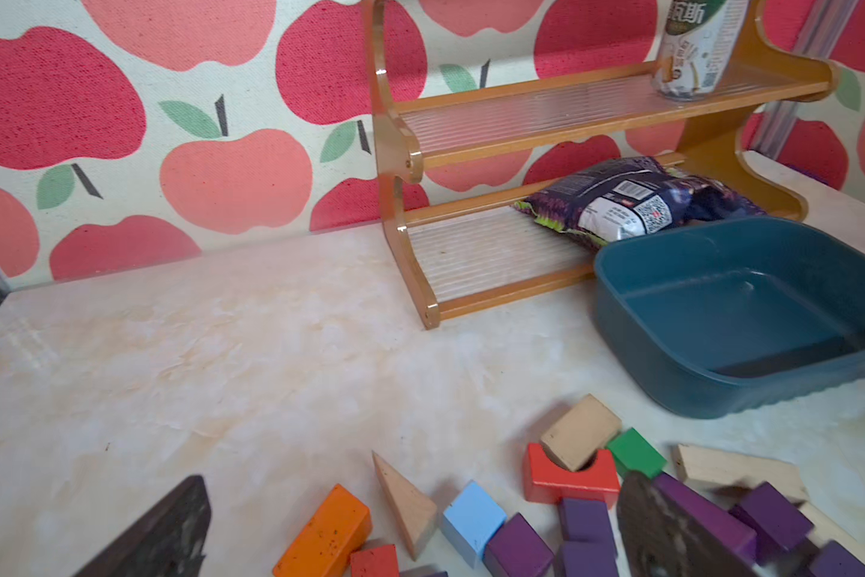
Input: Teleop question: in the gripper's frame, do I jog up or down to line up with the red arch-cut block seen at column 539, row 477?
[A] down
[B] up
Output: A
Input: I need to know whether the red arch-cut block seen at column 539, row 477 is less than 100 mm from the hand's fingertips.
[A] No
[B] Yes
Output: A
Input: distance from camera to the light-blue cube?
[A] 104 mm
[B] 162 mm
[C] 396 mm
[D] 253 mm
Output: D
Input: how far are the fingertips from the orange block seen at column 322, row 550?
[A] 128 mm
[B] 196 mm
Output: B
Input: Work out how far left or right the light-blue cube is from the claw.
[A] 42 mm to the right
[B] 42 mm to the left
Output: A
